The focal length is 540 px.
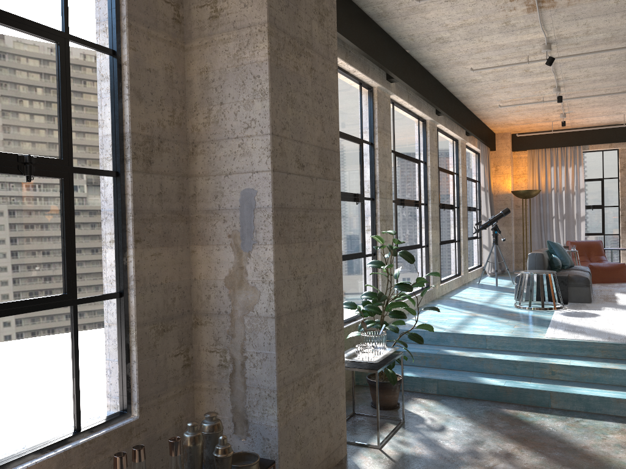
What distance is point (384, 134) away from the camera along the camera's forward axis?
20.6ft

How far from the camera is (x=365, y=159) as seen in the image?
234 inches

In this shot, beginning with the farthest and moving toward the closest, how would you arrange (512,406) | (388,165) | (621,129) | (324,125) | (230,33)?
(621,129) > (388,165) > (512,406) > (324,125) > (230,33)

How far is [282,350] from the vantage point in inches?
119

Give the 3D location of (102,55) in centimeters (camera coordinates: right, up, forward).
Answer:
(-106, 90, 273)

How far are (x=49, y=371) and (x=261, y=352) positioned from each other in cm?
106

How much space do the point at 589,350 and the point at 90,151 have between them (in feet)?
15.3

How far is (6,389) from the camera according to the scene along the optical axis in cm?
226

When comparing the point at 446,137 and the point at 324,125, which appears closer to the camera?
the point at 324,125

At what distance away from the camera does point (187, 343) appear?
317 cm

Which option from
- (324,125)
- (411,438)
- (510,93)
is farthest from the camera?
(510,93)

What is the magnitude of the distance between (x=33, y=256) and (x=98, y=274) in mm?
365

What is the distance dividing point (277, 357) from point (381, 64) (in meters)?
3.72

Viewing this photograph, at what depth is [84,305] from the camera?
103 inches

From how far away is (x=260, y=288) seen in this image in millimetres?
2991

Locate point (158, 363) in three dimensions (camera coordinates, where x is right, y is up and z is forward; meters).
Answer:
(-0.84, -0.70, 2.95)

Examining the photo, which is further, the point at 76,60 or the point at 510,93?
the point at 510,93

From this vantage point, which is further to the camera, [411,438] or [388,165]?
[388,165]

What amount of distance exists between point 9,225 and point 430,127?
677cm

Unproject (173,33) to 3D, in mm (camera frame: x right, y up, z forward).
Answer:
(-796, 1153, 3102)

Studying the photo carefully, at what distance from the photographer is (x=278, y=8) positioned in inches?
119

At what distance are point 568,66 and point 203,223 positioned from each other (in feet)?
20.2

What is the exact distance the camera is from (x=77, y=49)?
2.60 m
